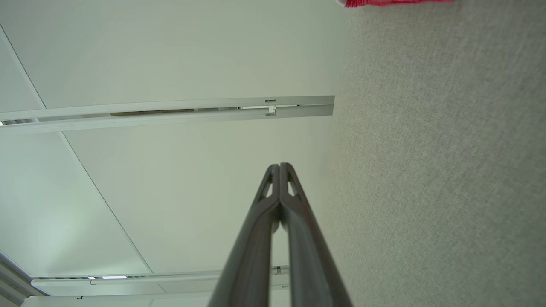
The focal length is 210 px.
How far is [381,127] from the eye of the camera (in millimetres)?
232

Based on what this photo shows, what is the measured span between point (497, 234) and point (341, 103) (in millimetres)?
275

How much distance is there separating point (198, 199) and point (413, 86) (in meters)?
0.95

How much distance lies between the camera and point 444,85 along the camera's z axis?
5.83 inches

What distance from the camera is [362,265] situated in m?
0.29

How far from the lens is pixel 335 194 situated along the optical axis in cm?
40.1

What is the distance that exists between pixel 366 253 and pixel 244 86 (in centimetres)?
57.8

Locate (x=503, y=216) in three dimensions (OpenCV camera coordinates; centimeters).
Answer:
(13.2, 3.7, 11.4)

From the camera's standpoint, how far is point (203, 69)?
2.133 feet

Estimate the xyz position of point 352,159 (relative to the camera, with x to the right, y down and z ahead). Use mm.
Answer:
(117, 10, 311)

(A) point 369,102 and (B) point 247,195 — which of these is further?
(B) point 247,195

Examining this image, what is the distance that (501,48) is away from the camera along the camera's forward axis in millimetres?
109

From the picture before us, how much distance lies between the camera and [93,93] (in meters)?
0.68

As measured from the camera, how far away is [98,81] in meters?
0.66

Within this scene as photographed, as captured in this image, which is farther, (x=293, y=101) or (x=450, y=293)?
(x=293, y=101)

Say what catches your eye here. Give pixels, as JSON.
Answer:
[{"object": "garment", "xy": [391, 0]}]

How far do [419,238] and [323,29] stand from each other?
1.967ft

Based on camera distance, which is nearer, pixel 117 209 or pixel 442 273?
pixel 442 273
